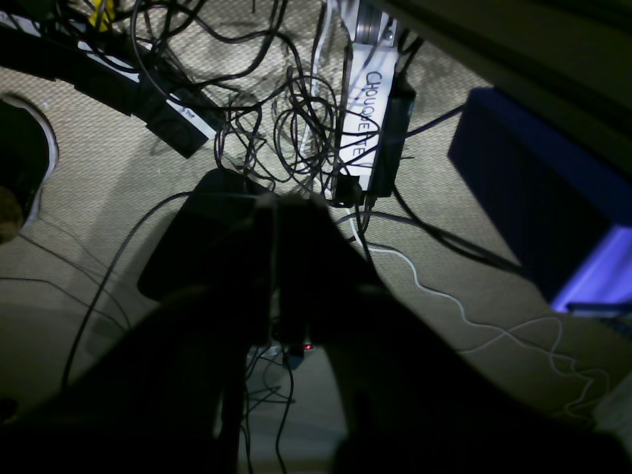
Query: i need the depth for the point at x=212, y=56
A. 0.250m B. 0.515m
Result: B
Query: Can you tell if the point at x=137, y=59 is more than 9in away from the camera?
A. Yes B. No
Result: A
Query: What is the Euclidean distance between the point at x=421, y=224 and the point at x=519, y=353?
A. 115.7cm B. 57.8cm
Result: B
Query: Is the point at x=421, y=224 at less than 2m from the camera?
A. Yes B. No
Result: A
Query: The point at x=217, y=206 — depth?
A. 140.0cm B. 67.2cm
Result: B
